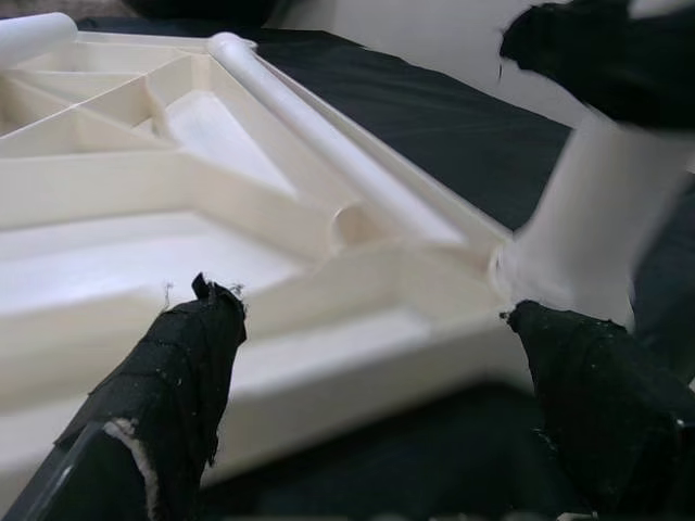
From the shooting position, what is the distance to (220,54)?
0.43 meters

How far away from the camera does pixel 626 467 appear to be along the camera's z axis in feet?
0.22

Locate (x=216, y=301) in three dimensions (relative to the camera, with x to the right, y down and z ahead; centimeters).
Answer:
(-2.8, 0.8, 9.3)

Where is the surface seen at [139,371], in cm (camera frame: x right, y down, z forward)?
(-3.1, 1.6, 6.5)

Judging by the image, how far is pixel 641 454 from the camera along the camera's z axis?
65mm

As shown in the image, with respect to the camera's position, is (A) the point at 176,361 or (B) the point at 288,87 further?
(B) the point at 288,87

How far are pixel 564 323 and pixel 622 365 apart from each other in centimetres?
1.7

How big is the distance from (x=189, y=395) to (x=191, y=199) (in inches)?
7.62

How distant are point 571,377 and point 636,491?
0.066ft

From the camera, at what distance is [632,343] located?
76 millimetres

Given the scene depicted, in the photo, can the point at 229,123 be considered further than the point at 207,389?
Yes

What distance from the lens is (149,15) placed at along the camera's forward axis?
82.3cm

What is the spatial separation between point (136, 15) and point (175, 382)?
985 millimetres

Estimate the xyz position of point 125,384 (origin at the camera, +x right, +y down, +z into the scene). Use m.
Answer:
(-0.032, 0.018, 0.063)

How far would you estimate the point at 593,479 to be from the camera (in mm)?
73

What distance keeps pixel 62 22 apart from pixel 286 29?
0.57 metres

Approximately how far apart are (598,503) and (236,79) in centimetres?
41.9

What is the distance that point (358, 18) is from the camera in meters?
0.84

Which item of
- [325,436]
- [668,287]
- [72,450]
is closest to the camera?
[72,450]

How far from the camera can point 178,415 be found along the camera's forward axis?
0.07 m

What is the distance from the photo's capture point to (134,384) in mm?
63

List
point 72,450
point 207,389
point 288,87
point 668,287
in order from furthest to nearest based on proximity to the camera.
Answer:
point 288,87
point 668,287
point 207,389
point 72,450

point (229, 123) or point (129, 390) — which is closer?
point (129, 390)
